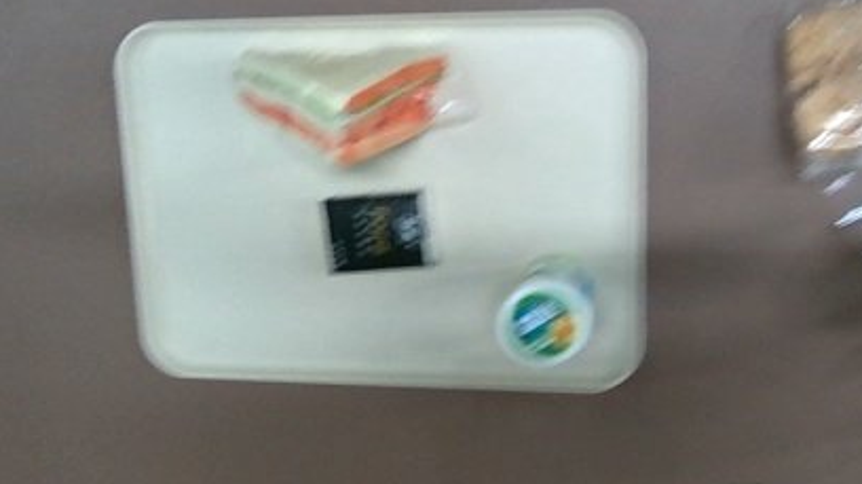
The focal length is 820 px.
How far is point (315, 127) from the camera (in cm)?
49.5
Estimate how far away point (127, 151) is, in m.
0.608
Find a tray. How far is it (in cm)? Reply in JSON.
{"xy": [201, 282], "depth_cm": 62.0}
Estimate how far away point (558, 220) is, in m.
0.582
